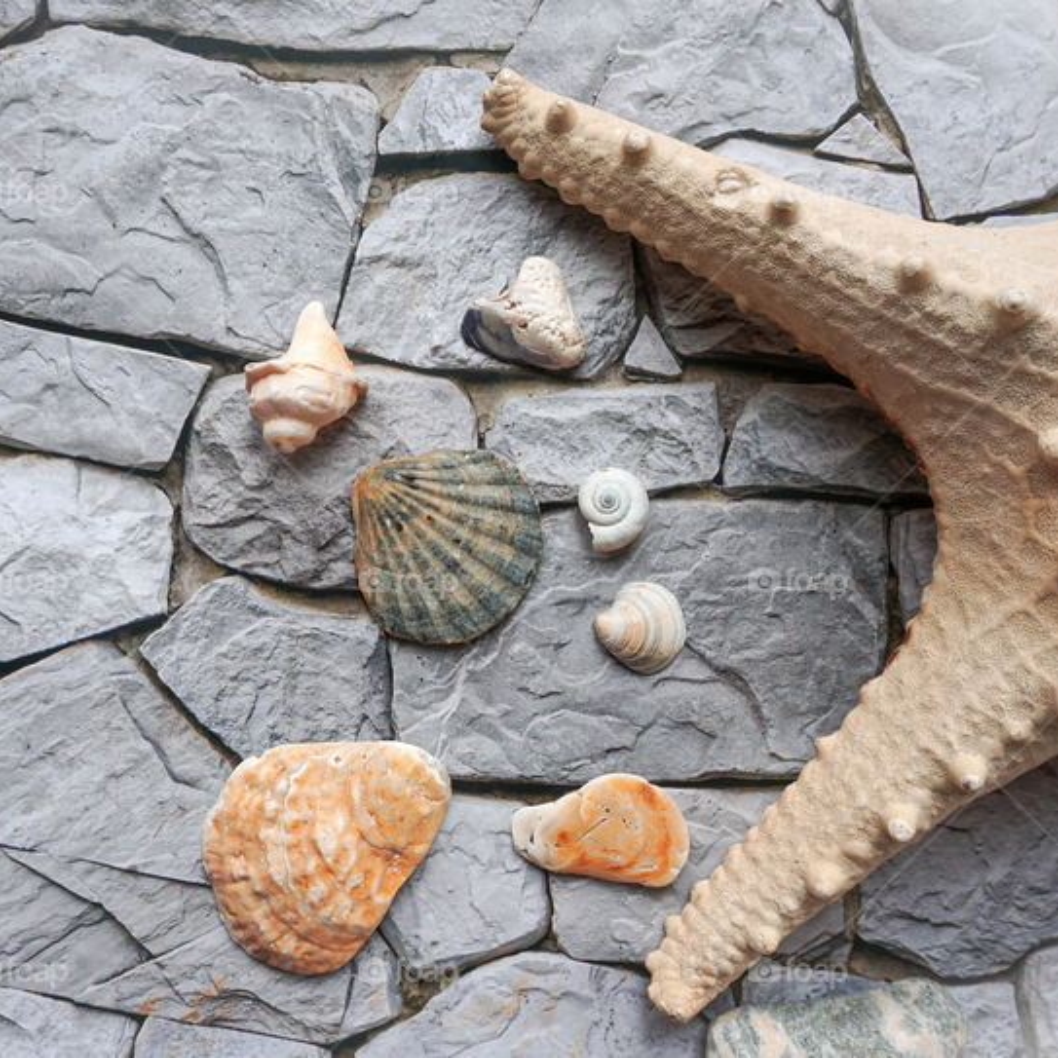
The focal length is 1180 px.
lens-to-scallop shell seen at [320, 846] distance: 0.191 meters
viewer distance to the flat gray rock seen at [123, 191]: 0.194 meters
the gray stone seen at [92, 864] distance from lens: 0.196 meters
